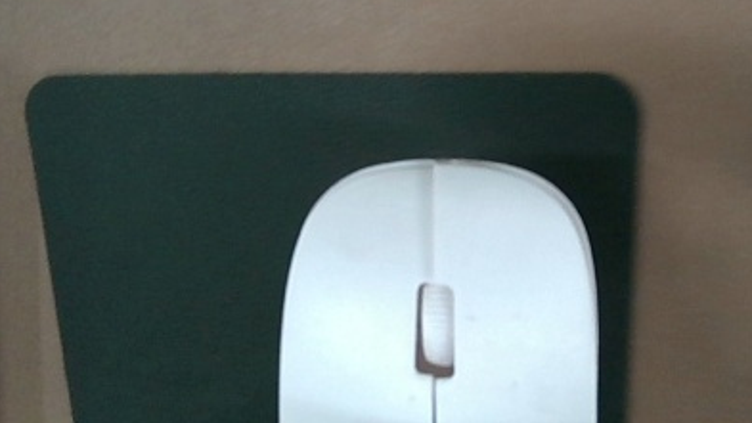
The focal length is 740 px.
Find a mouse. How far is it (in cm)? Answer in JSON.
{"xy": [439, 324], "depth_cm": 12.6}
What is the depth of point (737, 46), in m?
0.179
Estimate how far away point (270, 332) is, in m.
0.209
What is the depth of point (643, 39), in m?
0.181
